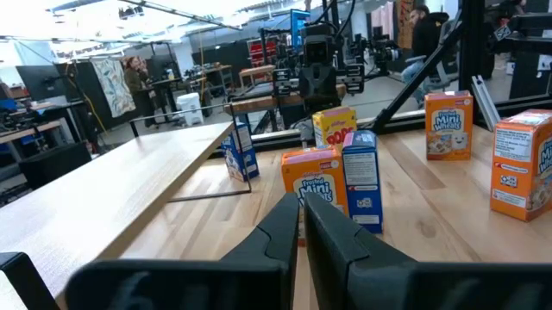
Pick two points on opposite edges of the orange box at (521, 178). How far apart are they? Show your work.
Physical size ≈ 13.1 cm
Opposite edges: (521, 113), (521, 219)
Apparent size = 219 − 113 = 106 px
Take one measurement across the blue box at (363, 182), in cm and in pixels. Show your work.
Physical size ≈ 3.9 cm
Opposite edges: (346, 184), (379, 181)
Apparent size = √((379 − 346)² + (184 − 181)²) = 33 px
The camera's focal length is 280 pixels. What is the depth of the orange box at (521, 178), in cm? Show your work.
Distance from the camera = focal length × physical size / apparent size = 280 × 13.1 / 106 = 34.6 cm
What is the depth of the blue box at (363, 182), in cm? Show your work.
Distance from the camera = focal length × physical size / apparent size = 280 × 3.9 / 33 = 33.1 cm
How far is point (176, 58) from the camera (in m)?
4.299
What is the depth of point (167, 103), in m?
4.653
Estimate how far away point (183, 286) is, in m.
0.036
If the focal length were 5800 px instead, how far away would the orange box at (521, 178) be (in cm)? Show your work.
Distance from the camera = focal length × physical size / apparent size = 5800 × 13.1 / 106 = 716.8 cm
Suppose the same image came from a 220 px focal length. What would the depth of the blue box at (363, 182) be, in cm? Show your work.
Distance from the camera = focal length × physical size / apparent size = 220 × 3.9 / 33 = 26.0 cm
